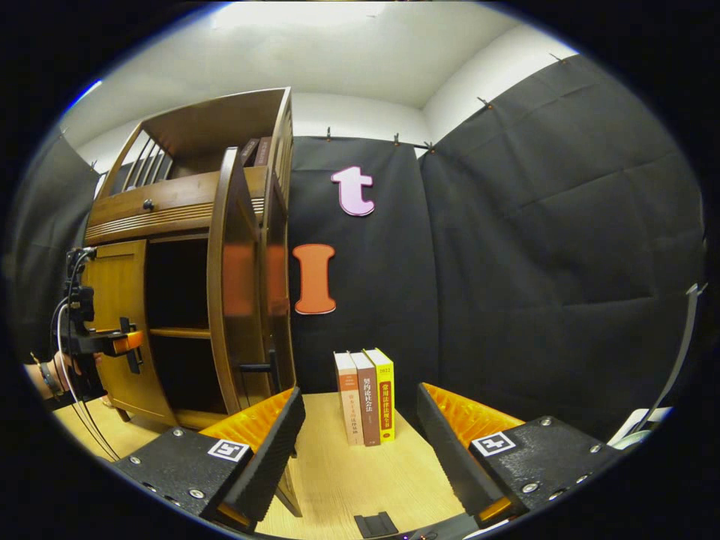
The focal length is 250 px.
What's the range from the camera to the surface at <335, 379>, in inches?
It's roughly 37.9 inches from the lens.
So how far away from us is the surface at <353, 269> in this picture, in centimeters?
Estimated at 106.0 centimeters.
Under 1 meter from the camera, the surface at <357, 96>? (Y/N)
N
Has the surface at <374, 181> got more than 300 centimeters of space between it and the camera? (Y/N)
N
